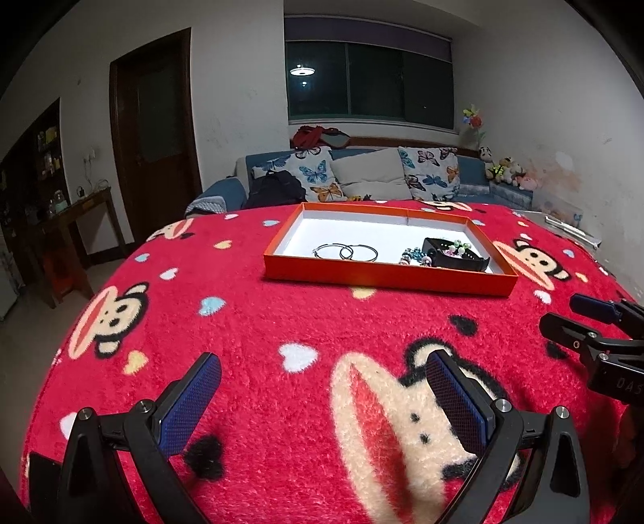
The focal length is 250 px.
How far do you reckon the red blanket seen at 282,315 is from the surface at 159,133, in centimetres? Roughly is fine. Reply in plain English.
From the red blanket seen at 282,315 to the surface at 159,133 it is 247 centimetres.
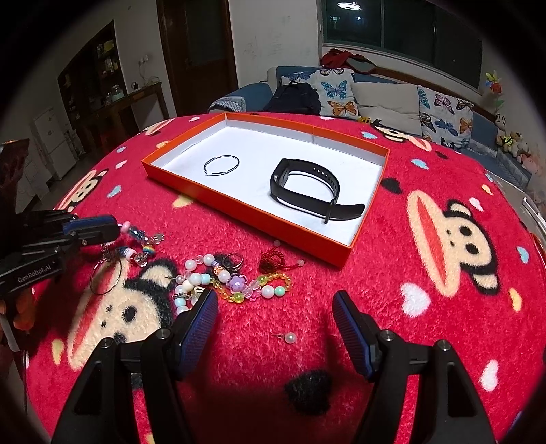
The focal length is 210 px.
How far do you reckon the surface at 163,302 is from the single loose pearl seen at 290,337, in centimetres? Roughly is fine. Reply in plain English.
From the surface at 163,302 to the single loose pearl seen at 290,337 it is 10 centimetres.
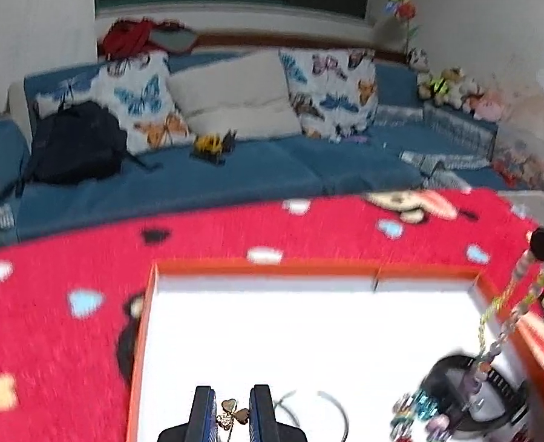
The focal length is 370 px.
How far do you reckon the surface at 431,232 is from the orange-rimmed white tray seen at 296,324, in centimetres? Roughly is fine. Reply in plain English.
From the surface at 431,232 to the orange-rimmed white tray seen at 296,324 it is 25 centimetres.
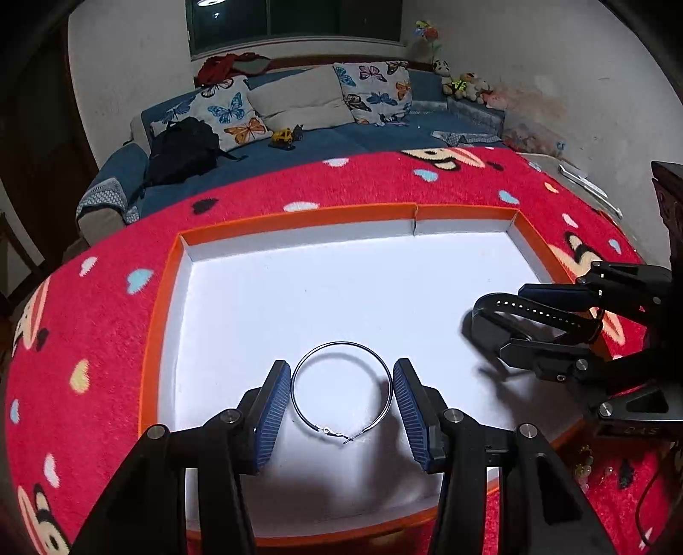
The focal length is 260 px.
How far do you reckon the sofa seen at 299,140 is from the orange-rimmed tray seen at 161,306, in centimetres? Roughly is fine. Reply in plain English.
From the sofa seen at 299,140 to the orange-rimmed tray seen at 161,306 it is 131 centimetres.
